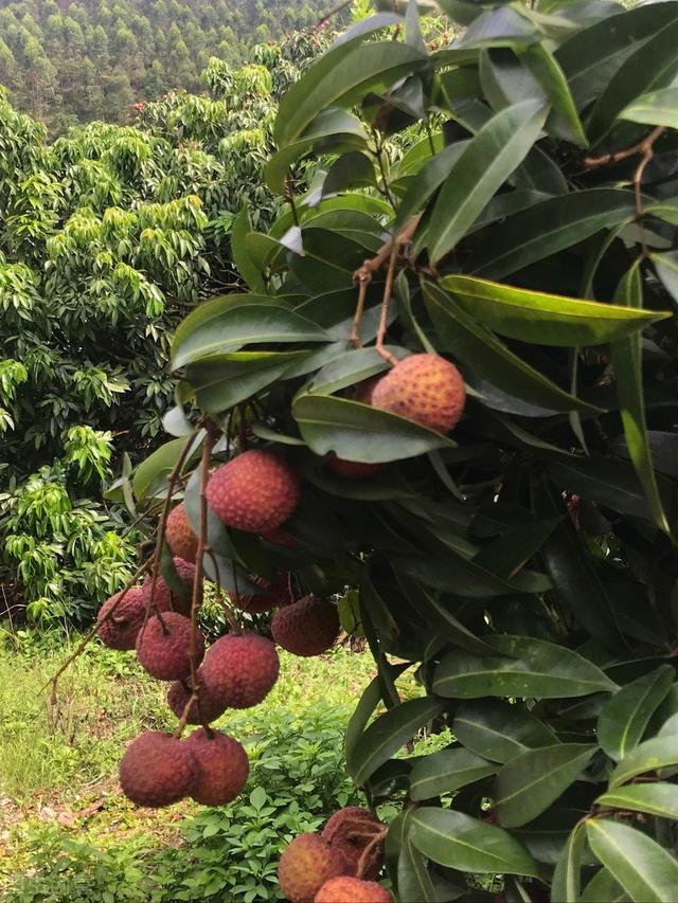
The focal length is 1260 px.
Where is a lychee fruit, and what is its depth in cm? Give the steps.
Pixel: (253, 491)
Edges: (207, 498), (298, 485)
Span in the image = √((298 − 207)² + (498 − 485)²) = 92 px
Actual span ≈ 3.5 cm
Depth = focal length × actual span / span in the image = 1260 × 3.5 / 92 = 47.9 cm
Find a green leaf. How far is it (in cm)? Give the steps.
Pixel: (636, 396)
Edges: (625, 273), (659, 527)
Span in the image = √((659 − 625)² + (527 − 273)²) = 256 px
Actual span ≈ 9.2 cm
Depth = focal length × actual span / span in the image = 1260 × 9.2 / 256 = 45.3 cm
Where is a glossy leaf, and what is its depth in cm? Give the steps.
Pixel: (545, 313)
Edges: (445, 288), (667, 315)
Span in the image = √((667 − 445)² + (315 − 288)²) = 224 px
Actual span ≈ 7.8 cm
Depth = focal length × actual span / span in the image = 1260 × 7.8 / 224 = 43.9 cm
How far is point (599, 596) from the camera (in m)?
0.520
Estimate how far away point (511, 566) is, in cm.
50.6
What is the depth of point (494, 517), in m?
0.528
